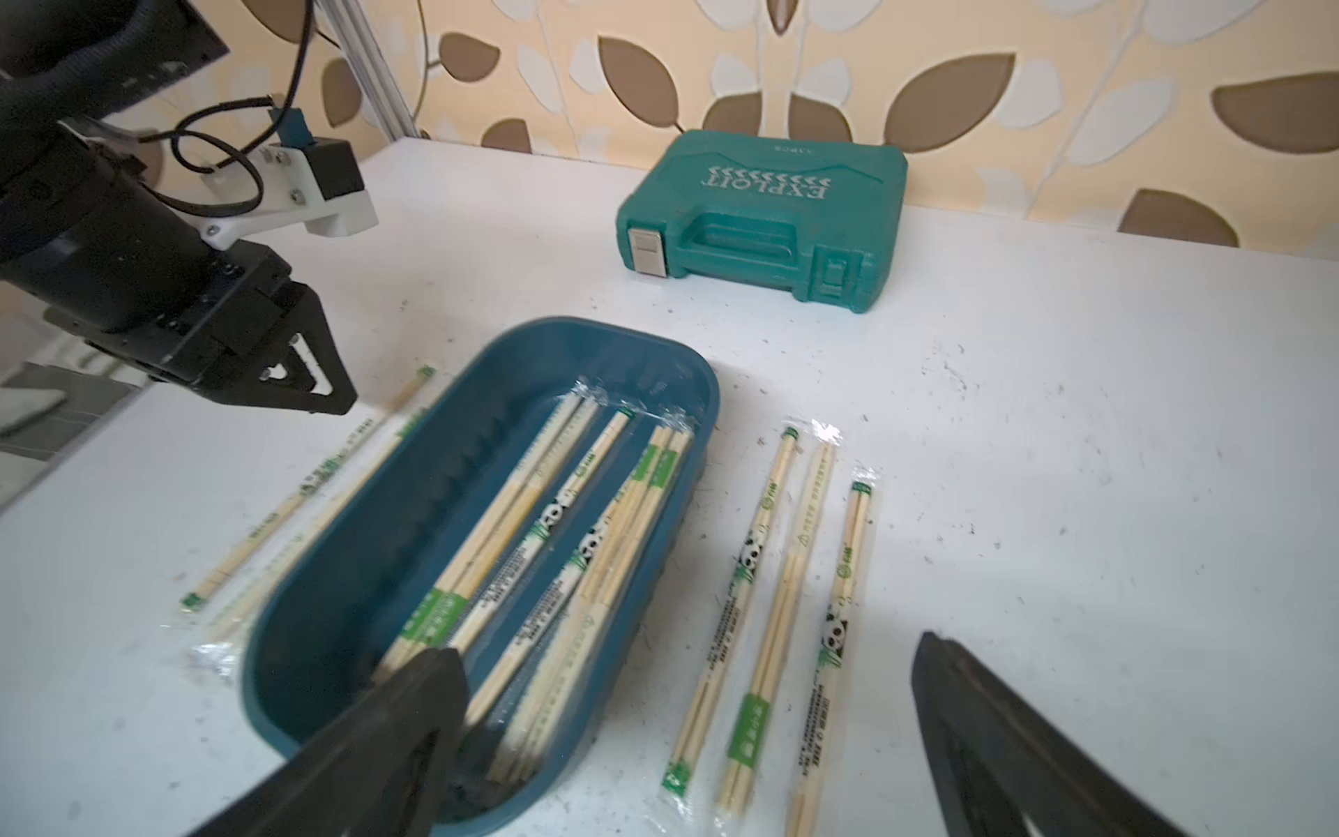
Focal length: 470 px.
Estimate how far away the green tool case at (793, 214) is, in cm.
42.8
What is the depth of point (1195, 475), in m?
0.293
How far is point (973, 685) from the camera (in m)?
0.080
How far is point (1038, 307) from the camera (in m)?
0.396
